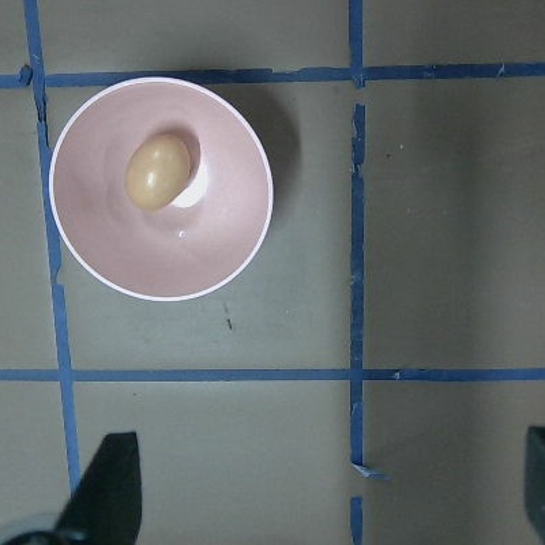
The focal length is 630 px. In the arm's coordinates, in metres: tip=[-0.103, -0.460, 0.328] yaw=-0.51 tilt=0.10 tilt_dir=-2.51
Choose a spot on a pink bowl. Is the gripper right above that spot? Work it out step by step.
Pink bowl: at (183, 251)
Going straight down, the gripper lands at: (313, 208)
Gap right in the image ~ -0.098 m
Gap up in the image ~ -0.030 m
Image right, in the arm's axes = (cos(yaw), sin(yaw)) = (cos(-0.51), sin(-0.51)) = (0.873, -0.488)
Image up, in the arm's axes = (-sin(yaw), cos(yaw)) = (0.488, 0.873)
Move = gap right * image right + gap up * image up = -0.098 * (0.873, -0.488) + (-0.030) * (0.488, 0.873) = (-0.100, 0.022) m
Target = tip + move = (-0.103, -0.460) + (-0.100, 0.022) = (-0.203, -0.438) m
Distance to move = sqrt((-0.100)**2 + 0.022**2) = 0.102 m
Lined up (within 0.02 m)? 0.102 >= 0.02, so no
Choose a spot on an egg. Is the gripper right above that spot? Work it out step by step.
Egg: at (158, 169)
Going straight down, the gripper lands at: (313, 208)
Gap right in the image ~ -0.111 m
Gap up in the image ~ 0.034 m
Image right, in the arm's axes = (cos(yaw), sin(yaw)) = (cos(-0.51), sin(-0.51)) = (0.873, -0.488)
Image up, in the arm's axes = (-sin(yaw), cos(yaw)) = (0.488, 0.873)
Move = gap right * image right + gap up * image up = -0.111 * (0.873, -0.488) + 0.034 * (0.488, 0.873) = (-0.080, 0.084) m
Target = tip + move = (-0.103, -0.460) + (-0.080, 0.084) = (-0.183, -0.376) m
Distance to move = sqrt((-0.080)**2 + 0.084**2) = 0.116 m
Lined up (within 0.02 m)? 0.116 >= 0.02, so no
